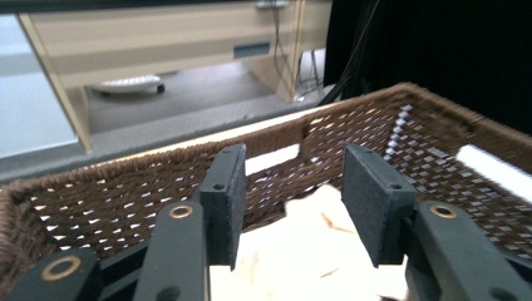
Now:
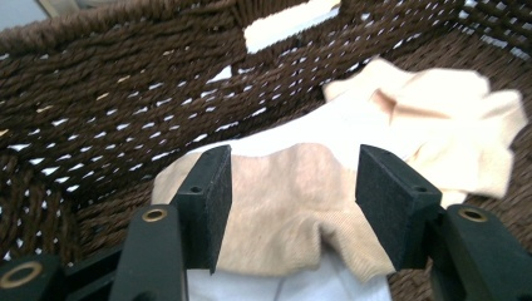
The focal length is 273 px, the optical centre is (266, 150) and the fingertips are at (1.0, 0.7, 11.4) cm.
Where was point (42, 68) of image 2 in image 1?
[99, 188]
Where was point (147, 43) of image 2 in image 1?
[167, 175]
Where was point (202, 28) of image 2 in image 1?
[204, 166]
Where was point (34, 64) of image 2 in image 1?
[96, 186]
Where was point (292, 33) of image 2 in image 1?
[263, 168]
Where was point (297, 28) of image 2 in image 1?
[267, 165]
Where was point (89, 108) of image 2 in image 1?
[118, 213]
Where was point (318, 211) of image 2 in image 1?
out of view
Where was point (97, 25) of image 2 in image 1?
[141, 165]
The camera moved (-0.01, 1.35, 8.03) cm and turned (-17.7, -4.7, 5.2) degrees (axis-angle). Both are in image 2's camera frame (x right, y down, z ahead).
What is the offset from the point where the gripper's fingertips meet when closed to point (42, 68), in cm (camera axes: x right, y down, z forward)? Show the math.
Same point in image 1: (99, 188)
Lens distortion: small
Without the rotation = (99, 188) rotated by (17.7, 4.7, -5.2) degrees = (129, 117)
Disparity in x = 129 - 42 = 87 px
Pixels from centre = 129 - 266 = -137 px
Depth = (focal length · move right - pixels from centre · move ahead) / disparity = (273 · (-0.01) - (-137) · 8.03) / 87 = (-2.73 - (-1100.11)) / 87 = 1097.38 / 87 = 12.6 cm
Right of the camera ≈ -10.5 cm
Down from the camera ≈ -3.8 cm
From the fingertips = (right, down, depth) - fingertips = (-10.5, -3.8, 12.6) - (1.0, 0.7, 11.4) = (-11.5, -4.5, 1.2) cm
Between the fingers? no
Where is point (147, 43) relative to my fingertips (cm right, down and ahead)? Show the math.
Same point in image 1: (167, 175)
Lens distortion: small
Without the rotation = (167, 175) rotated by (17.7, 4.7, -5.2) degrees = (189, 98)
Disparity in y = 98 - 43 = 55 px
Pixels from centre = 98 - 150 = -52 px
Depth = (focal length · move down - pixels from centre · move ahead) / disparity = (273 · 1.35 - (-52) · 8.03) / 55 = (368.55 - (-417.56)) / 55 = 786.11 / 55 = 14.3 cm
Right of the camera = (x - centre x) · depth / focal length = (147 - 266) · 14.3 / 273 = -6.2 cm
Down from the camera = (y - centre y) · depth / focal length = (43 - 150) · 14.3 / 273 = -5.6 cm
From the fingertips = (right, down, depth) - fingertips = (-6.2, -5.6, 14.3) - (1.0, 0.7, 11.4) = (-7.2, -6.3, 2.9) cm
Between the fingers? no
